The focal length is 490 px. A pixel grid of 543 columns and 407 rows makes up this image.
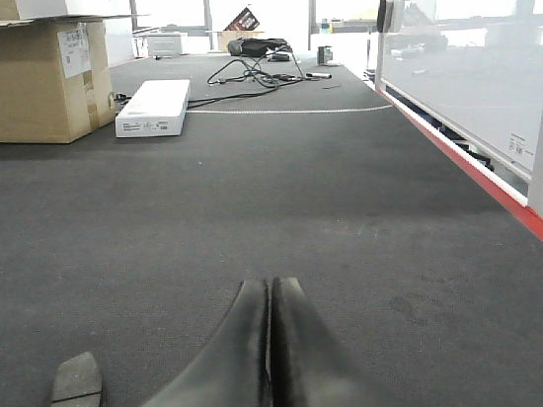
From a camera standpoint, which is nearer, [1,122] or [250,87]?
[1,122]

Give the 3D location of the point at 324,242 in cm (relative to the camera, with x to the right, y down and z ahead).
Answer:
(6.3, 4.6, 58.0)

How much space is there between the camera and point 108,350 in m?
0.404

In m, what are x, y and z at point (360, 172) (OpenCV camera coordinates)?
(0.152, -0.053, 0.826)

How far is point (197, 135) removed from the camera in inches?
42.65

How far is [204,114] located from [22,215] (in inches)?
28.01

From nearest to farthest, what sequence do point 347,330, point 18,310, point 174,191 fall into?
1. point 347,330
2. point 18,310
3. point 174,191

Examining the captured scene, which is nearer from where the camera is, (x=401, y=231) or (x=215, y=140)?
(x=401, y=231)

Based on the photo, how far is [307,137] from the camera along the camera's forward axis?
105.5 cm

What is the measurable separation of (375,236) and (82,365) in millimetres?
356

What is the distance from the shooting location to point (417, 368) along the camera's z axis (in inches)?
14.90

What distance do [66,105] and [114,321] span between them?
69.9 centimetres

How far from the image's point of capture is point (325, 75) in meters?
1.959

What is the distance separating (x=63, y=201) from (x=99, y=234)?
0.149m

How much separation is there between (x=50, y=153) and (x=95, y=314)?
2.013 ft

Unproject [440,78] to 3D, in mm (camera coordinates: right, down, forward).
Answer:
(384, -284, 1109)

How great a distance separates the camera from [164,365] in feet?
1.269

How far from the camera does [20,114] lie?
3.304ft

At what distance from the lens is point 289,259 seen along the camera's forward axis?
1.773 feet

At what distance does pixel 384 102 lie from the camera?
1398mm

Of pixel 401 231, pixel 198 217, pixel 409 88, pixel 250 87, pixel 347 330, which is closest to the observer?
pixel 347 330

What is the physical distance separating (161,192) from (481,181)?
1.634 feet

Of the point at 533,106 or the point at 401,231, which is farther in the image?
the point at 533,106
